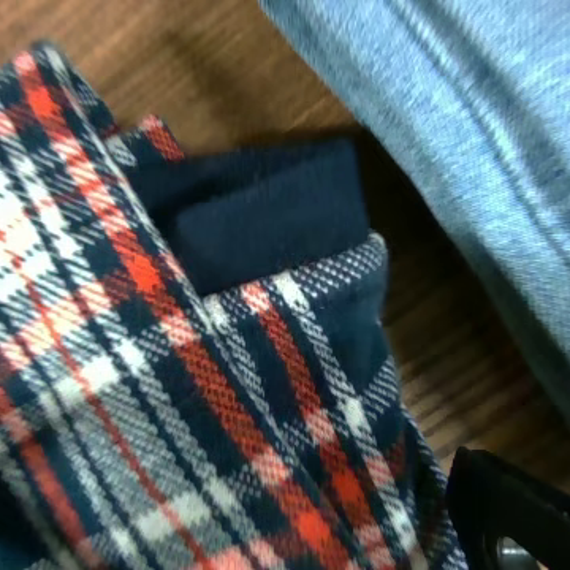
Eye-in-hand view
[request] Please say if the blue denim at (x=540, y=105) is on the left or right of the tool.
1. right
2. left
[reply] 1
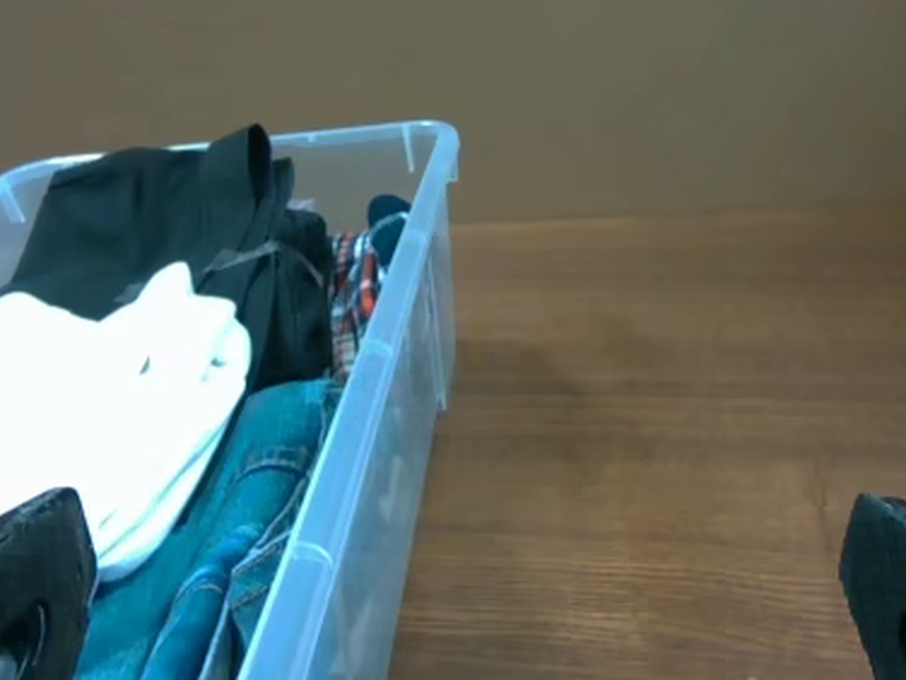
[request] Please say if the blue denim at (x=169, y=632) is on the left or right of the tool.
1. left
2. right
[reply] 1
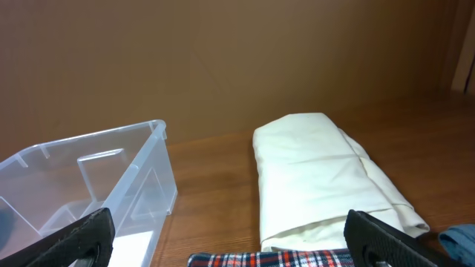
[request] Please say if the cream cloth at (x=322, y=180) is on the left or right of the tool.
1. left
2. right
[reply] 2
